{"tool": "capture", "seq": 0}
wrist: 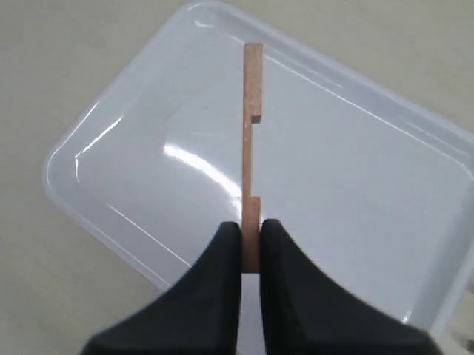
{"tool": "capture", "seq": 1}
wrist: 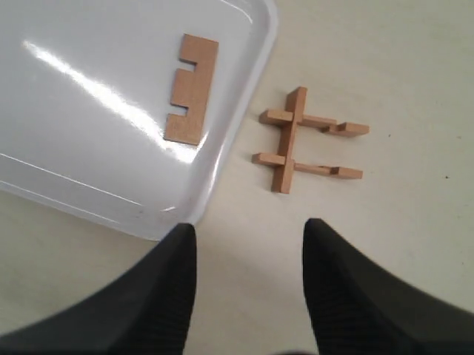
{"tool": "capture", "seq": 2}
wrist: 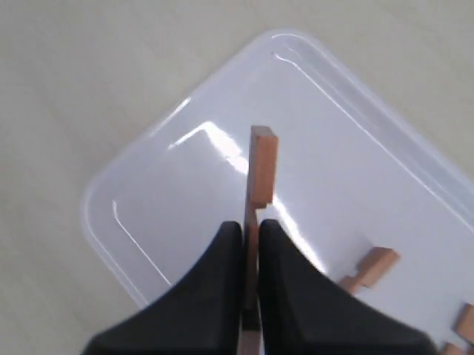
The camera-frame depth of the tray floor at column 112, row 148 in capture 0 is 10.0 inches.
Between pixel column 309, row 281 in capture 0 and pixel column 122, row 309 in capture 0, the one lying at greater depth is pixel column 122, row 309 in capture 0.
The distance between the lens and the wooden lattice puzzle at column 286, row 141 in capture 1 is 10.0 inches.
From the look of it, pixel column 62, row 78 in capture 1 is 9.6 inches from the camera.
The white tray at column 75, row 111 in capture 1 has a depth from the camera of 9.6 inches.
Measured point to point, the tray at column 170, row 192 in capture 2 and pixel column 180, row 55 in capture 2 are 3.8 inches apart.
